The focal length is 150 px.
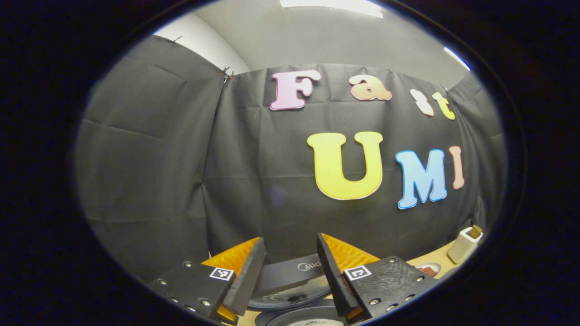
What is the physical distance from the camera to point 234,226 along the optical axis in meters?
0.586

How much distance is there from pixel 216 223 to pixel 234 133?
51.9cm

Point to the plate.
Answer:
(428, 269)

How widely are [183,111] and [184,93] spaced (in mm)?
104

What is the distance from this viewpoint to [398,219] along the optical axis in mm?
456

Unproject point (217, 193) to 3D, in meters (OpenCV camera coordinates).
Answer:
(-0.346, 0.166, 0.619)

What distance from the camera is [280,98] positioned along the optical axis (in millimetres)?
658

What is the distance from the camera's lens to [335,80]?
629mm

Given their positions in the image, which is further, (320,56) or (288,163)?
(320,56)

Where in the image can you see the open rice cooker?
(294, 280)

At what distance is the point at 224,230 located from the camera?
1.929 feet

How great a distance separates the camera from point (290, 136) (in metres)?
0.617

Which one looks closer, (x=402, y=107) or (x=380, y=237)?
(x=380, y=237)

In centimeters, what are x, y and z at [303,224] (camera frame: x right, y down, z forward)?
(5.6, 28.1, 53.5)

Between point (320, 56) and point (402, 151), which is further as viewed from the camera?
point (320, 56)

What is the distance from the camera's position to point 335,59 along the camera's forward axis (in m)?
1.460

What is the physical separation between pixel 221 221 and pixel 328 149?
0.623m

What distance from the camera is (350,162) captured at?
553 mm

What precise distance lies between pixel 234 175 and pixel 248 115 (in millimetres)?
341
